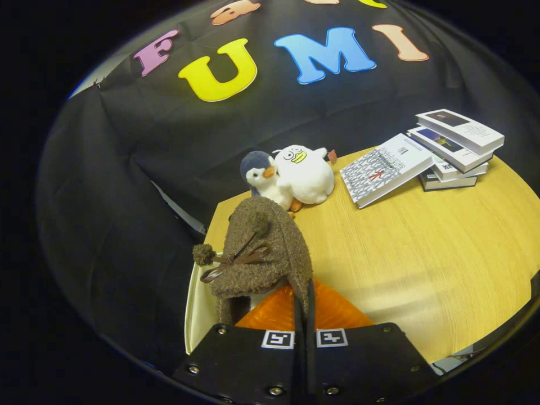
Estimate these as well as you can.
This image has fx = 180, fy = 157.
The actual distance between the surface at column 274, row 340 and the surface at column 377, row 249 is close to 35.7 cm.
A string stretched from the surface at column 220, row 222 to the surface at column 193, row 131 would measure 48.5 cm.
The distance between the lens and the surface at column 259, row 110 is 67.1 cm.
